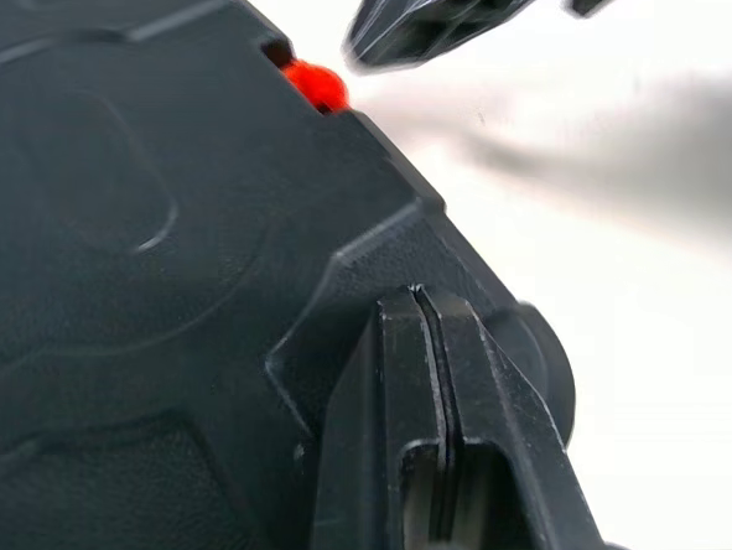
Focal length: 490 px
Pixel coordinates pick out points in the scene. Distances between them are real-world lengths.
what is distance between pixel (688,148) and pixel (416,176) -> Estimated: 149 millimetres.
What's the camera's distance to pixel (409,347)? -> The depth is 70 millimetres.
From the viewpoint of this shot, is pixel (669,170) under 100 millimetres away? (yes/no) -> No
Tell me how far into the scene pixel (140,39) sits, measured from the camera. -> That's 135 millimetres.
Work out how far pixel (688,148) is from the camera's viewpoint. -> Depth: 198 millimetres.
